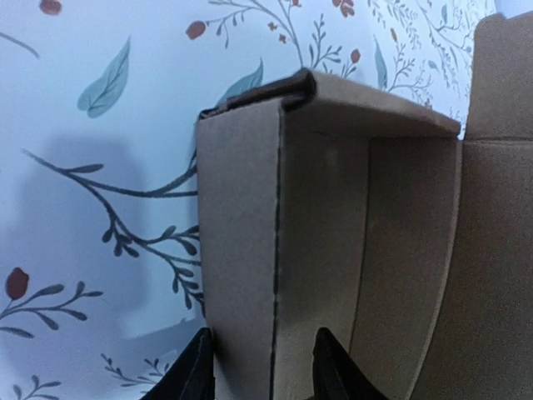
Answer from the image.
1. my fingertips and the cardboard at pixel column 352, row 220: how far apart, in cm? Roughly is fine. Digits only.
7
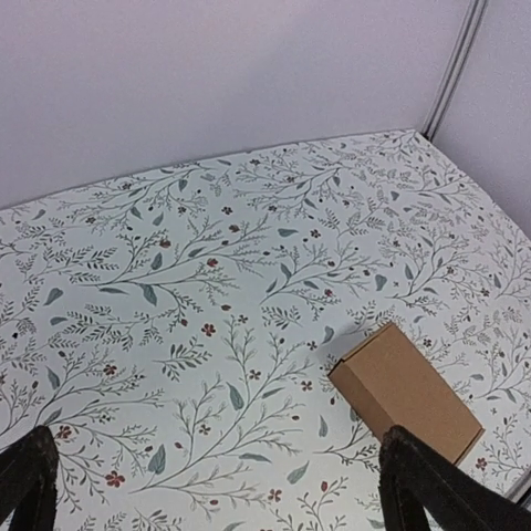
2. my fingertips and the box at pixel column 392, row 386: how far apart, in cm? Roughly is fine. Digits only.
34
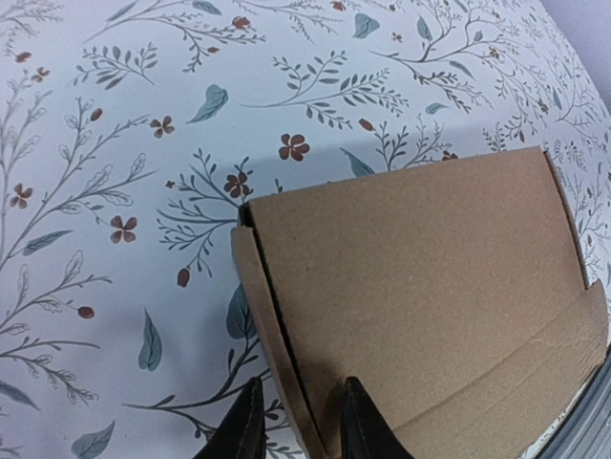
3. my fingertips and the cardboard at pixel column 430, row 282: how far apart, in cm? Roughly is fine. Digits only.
6
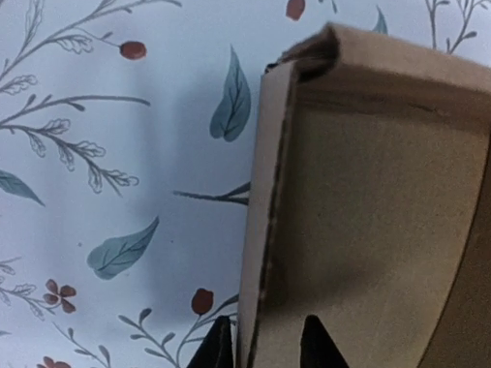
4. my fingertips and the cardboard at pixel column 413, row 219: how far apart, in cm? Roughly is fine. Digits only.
6
